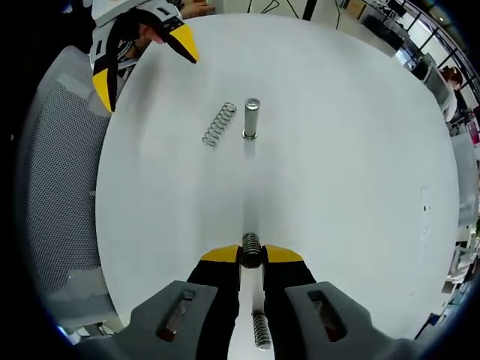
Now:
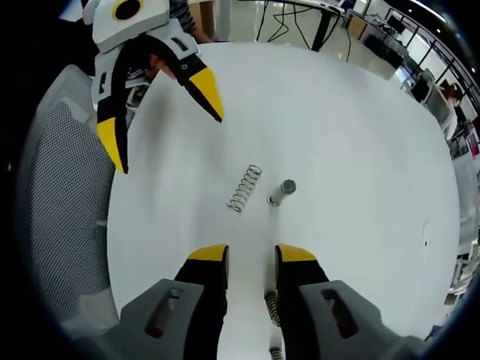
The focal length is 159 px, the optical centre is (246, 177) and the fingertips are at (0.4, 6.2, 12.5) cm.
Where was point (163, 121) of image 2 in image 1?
[152, 81]
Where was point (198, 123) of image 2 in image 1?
[182, 77]
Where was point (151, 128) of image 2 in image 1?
[141, 88]
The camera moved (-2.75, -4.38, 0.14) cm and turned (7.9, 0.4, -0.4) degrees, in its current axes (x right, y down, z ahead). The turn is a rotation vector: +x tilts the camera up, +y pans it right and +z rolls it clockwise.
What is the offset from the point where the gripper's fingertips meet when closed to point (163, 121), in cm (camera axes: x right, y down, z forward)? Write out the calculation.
Same point in image 1: (152, 81)
Lens distortion: too large to triangulate
Depth by eye ≈ 20.4 cm
Right of the camera ≈ -12.2 cm
Down from the camera ≈ -8.4 cm
From the fingertips = (right, down, depth) - fingertips = (-12.2, -8.4, 20.4) - (0.4, 6.2, 12.5) = (-12.6, -14.6, 7.9) cm
Between the fingers? no
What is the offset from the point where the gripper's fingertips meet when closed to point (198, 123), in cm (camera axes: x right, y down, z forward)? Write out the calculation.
Same point in image 1: (182, 77)
Lens distortion: too large to triangulate
Depth by eye ≈ 20.2 cm
Right of the camera ≈ -6.5 cm
Down from the camera ≈ -7.4 cm
From the fingertips = (right, down, depth) - fingertips = (-6.5, -7.4, 20.2) - (0.4, 6.2, 12.5) = (-6.9, -13.6, 7.7) cm
Between the fingers? no
